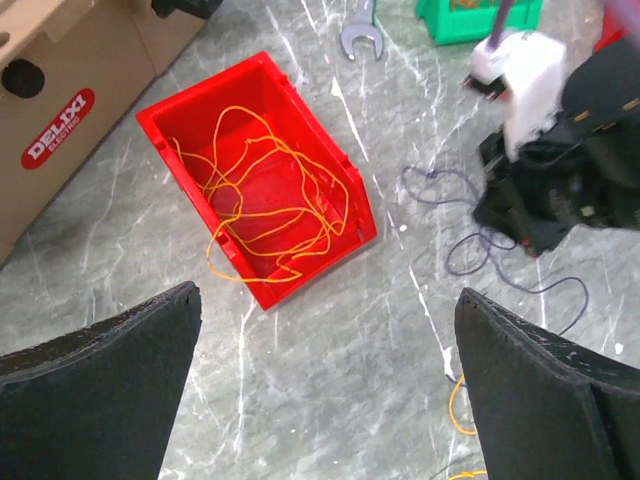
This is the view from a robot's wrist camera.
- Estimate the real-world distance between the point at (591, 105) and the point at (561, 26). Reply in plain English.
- 401 millimetres
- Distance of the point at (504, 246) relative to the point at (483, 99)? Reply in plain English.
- I get 168 millimetres.
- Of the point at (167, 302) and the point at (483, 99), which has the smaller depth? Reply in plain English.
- The point at (167, 302) is the nearer one.
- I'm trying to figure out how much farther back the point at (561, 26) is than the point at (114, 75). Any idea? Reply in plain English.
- My estimate is 136 millimetres.
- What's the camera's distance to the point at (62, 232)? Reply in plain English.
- About 392 millimetres from the camera.
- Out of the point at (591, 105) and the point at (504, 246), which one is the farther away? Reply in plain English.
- The point at (504, 246) is further.
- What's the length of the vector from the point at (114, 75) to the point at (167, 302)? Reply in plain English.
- The distance is about 317 millimetres.
